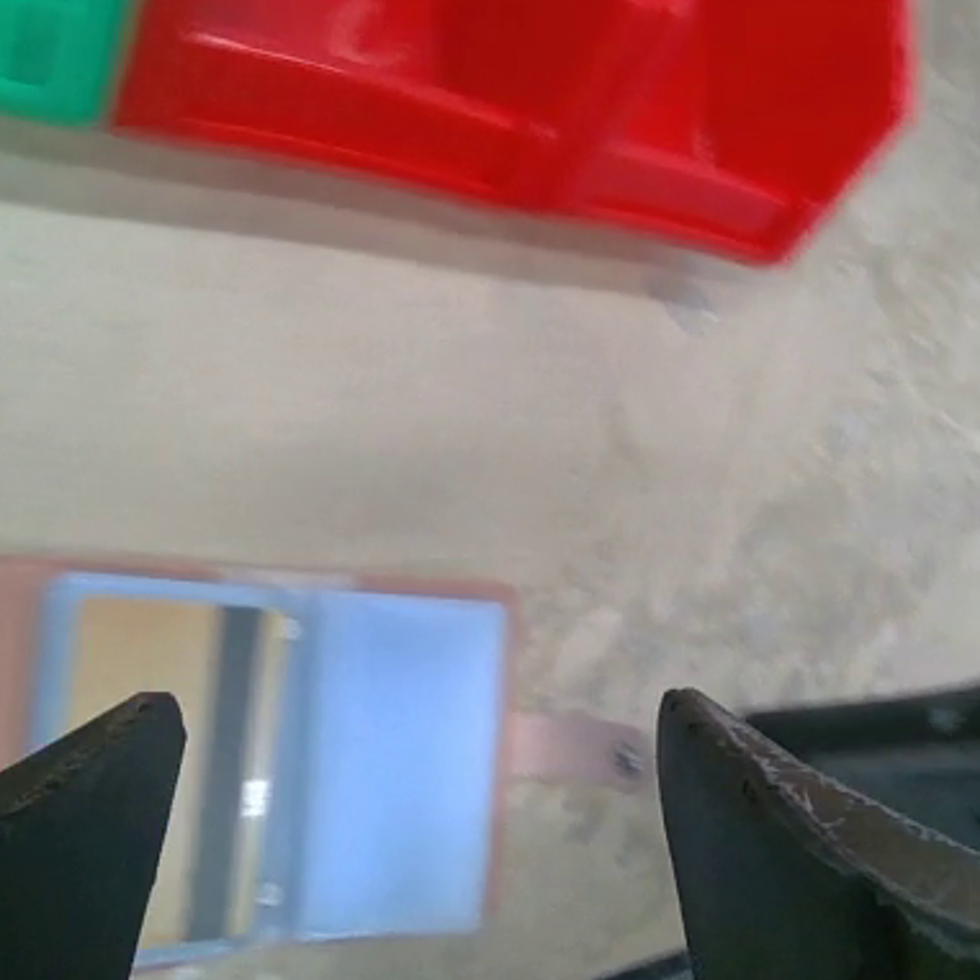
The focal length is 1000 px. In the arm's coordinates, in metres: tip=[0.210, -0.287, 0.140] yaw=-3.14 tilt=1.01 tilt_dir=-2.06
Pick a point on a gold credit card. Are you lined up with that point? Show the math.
Gold credit card: at (214, 654)
Going straight down, the gripper lands at: (127, 650)
Gap right in the image ≈ 0.023 m
Gap up in the image ≈ -0.002 m
Image right, in the arm's axes = (cos(yaw), sin(yaw)) = (cos(-3.14), sin(-3.14)) = (-1.000, -0.002)
Image up, in the arm's axes = (-sin(yaw), cos(yaw)) = (0.002, -1.000)
Move = gap right × image right + gap up × image up = 0.023 × (-1.000, -0.002) + (-0.002) × (0.002, -1.000) = (-0.023, 0.002) m
Goal = tip + move = (0.210, -0.287) + (-0.023, 0.002) = (0.187, -0.285) m
Length of the move = √((-0.023)² + 0.002²) = 0.023 m
Lined up (within 0.02 m)? 0.023 ≥ 0.02, so no
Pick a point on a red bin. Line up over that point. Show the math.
Red bin: at (690, 81)
Going straight down, the gripper lands at: (127, 650)
Gap right in the image ≈ 0.201 m
Gap up in the image ≈ 0.200 m
Image right, in the arm's axes = (cos(yaw), sin(yaw)) = (cos(-3.14), sin(-3.14)) = (-1.000, -0.002)
Image up, in the arm's axes = (-sin(yaw), cos(yaw)) = (0.002, -1.000)
Move = gap right × image right + gap up × image up = 0.201 × (-1.000, -0.002) + 0.200 × (0.002, -1.000) = (-0.201, -0.200) m
Goal = tip + move = (0.210, -0.287) + (-0.201, -0.200) = (0.009, -0.487) m
Length of the move = √((-0.201)² + (-0.200)²) = 0.284 m
Lined up before the move (within 0.02 m)? 0.284 ≥ 0.02, so no
